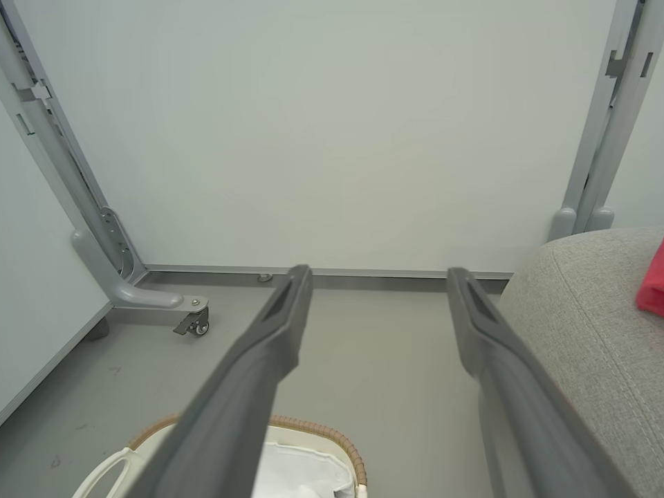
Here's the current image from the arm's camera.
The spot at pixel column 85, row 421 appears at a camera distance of 25 in.
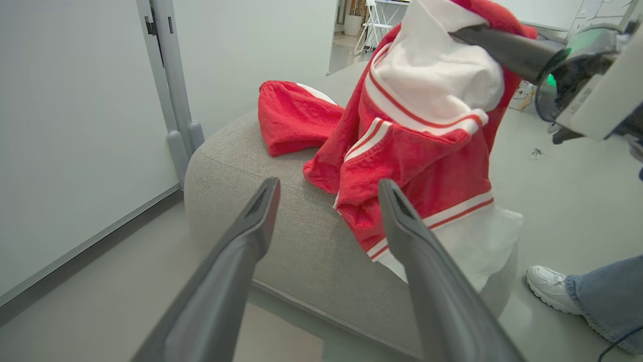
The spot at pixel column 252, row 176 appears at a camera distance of 15 in.
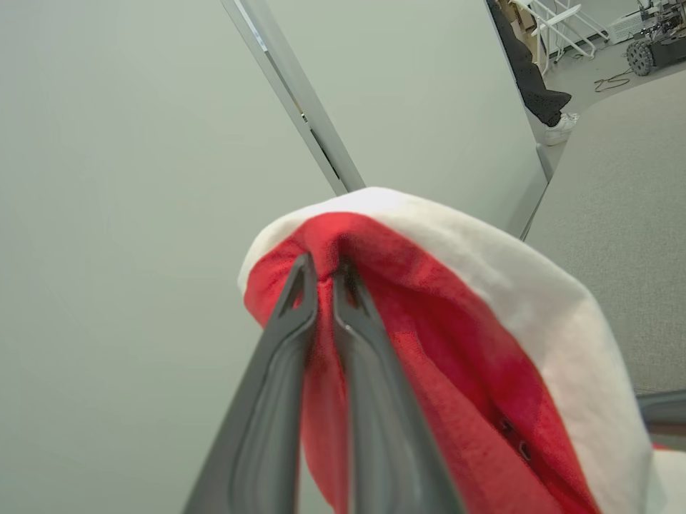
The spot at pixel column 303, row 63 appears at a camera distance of 24 in.
